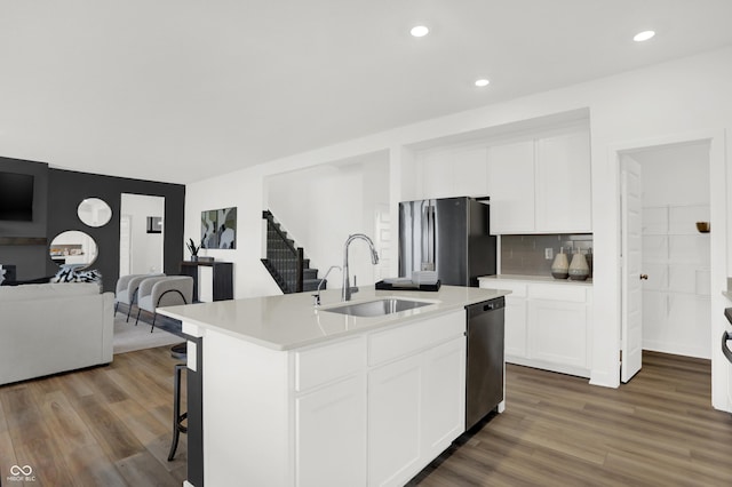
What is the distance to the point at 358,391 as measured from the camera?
5.40 ft

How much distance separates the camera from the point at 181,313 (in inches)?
72.6

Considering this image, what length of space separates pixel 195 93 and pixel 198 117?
75cm

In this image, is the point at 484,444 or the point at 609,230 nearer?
the point at 484,444

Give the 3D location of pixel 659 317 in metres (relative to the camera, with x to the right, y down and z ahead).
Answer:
(3.34, 0.84, 4.50)

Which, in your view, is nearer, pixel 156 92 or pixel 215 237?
pixel 156 92

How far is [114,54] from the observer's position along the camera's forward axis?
303cm

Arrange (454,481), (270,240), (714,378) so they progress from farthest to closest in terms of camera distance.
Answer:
(270,240) > (714,378) > (454,481)

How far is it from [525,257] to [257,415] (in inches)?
149

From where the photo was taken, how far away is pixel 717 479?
2037mm

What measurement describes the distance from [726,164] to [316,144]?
4.48 metres

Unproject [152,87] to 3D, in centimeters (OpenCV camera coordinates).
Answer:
(-197, -144, 366)

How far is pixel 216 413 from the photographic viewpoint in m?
1.73

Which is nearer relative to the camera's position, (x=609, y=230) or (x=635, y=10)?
(x=635, y=10)

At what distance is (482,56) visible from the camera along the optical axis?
3.07 m

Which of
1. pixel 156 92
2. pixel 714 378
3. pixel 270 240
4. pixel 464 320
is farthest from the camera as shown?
pixel 270 240

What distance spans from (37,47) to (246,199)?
4.65m

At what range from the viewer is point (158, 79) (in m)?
3.48

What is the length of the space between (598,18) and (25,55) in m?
4.15

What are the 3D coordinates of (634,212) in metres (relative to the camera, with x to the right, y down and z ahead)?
(2.55, -0.30, 3.75)

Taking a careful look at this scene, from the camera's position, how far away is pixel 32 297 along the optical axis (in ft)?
11.4

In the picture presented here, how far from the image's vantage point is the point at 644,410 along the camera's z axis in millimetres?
2891

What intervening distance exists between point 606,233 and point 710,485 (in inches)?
77.5
